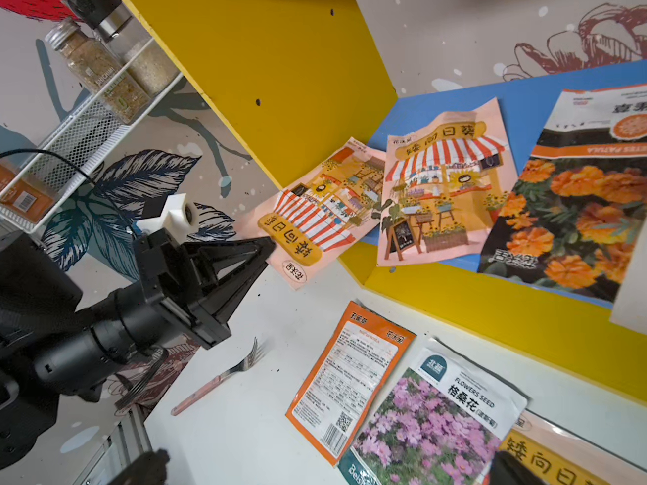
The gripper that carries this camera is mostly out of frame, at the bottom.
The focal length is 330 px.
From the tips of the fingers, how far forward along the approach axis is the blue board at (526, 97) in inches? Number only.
10.9
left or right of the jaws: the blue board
right
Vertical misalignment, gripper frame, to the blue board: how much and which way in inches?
up 3.5
